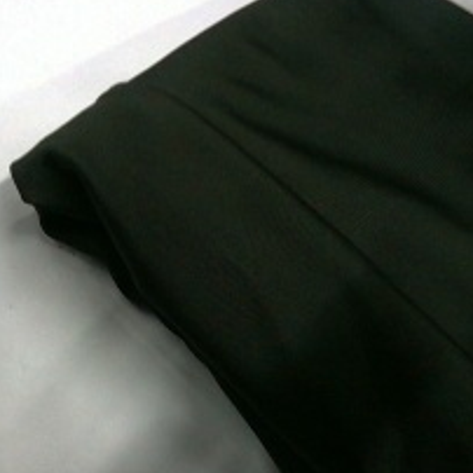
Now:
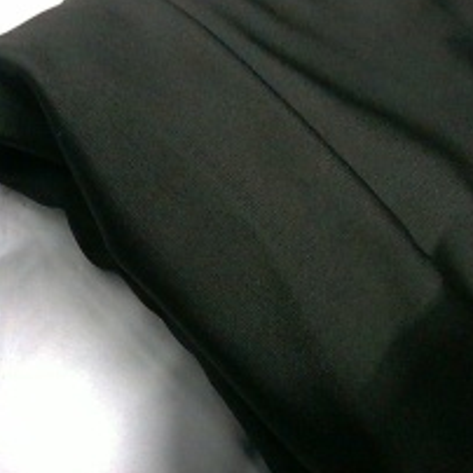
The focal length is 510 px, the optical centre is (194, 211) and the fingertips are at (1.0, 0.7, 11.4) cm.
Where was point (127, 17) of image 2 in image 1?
[142, 113]
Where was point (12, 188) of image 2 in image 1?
[66, 243]
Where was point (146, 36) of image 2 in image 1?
[157, 127]
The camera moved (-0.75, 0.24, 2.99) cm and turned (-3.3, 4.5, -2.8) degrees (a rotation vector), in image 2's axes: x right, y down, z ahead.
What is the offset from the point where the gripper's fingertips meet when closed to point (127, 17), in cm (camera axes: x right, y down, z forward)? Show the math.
Match in image 1: (142, 113)
Lens distortion: small
With the camera's turn undone = (142, 113) rotated by (3.3, -4.5, 2.8) degrees = (106, 77)
Parallax in y = 77 - 17 = 60 px
Pixels from centre = 77 - 211 = -134 px
Depth = (focal length * move down - pixels from centre * move ahead) / parallax = (510 * 0.24 - (-134) * 2.99) / 60 = (122.4 - (-400.66)) / 60 = 523.06 / 60 = 8.7 cm
Right of the camera = (x - centre x) * depth / focal length = (127 - 194) * 8.7 / 510 = -1.1 cm
Down from the camera = (y - centre y) * depth / focal length = (17 - 211) * 8.7 / 510 = -3.3 cm
From the fingertips = (right, down, depth) - fingertips = (-1.1, -3.3, 8.7) - (1.0, 0.7, 11.4) = (-2.1, -4.0, -2.7) cm
If I closed now, would that point be between the fingertips? no
